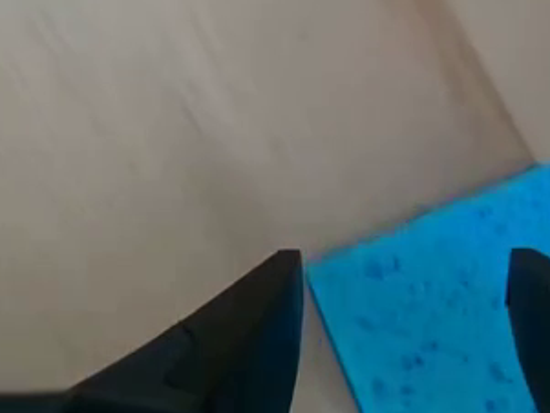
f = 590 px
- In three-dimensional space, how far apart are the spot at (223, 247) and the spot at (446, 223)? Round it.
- Looks like 5 centimeters.
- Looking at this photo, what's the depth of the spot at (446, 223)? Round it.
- Approximately 12 centimeters.
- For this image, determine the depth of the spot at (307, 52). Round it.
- Somewhere near 13 centimeters.
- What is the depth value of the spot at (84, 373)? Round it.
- Depth: 12 centimeters.
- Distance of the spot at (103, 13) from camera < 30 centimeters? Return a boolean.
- True
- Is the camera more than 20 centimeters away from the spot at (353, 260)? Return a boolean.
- False
